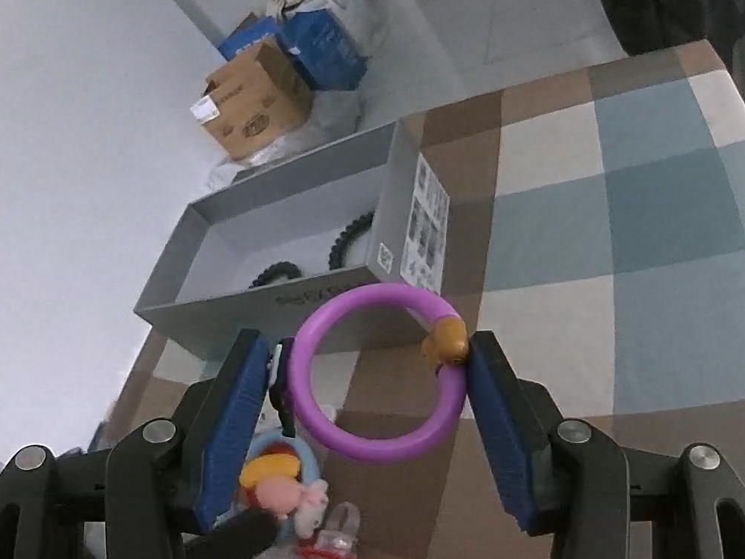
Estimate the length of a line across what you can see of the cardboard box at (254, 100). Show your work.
Actual size ≈ 29.7 cm
Edges: (209, 133), (296, 70)
Size in pixels = sqrt((296 - 209)^2 + (133 - 70)^2) = 107 px
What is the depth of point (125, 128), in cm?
107.6
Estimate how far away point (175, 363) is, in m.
0.31
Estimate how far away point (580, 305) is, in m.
0.18
